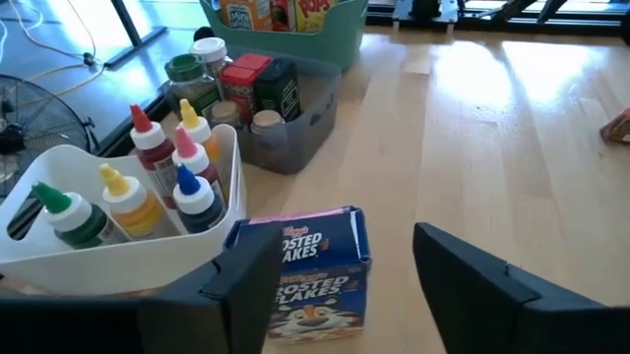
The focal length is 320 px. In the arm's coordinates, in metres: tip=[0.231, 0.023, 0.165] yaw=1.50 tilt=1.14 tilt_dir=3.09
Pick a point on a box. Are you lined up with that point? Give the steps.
Box: pixel (312, 275)
Where the gripper would land, going straight down: below the image
Offset right in the image ~ -0.016 m
Offset up in the image ~ 0.023 m
Image right, in the arm's axes = (cos(yaw), sin(yaw)) = (cos(1.50), sin(1.50)) = (0.071, 0.997)
Image up, in the arm's axes = (-sin(yaw), cos(yaw)) = (-0.997, 0.071)
Move = offset right * image right + offset up * image up = -0.016 * (0.071, 0.997) + 0.023 * (-0.997, 0.071) = (-0.024, -0.014) m
New position = tip + move = (0.231, 0.023) + (-0.024, -0.014) = (0.207, 0.009) m
Length of the move = sqrt((-0.024)**2 + (-0.014)**2) = 0.028 m
Lined up (within 0.02 m)? 0.028 >= 0.02, so no
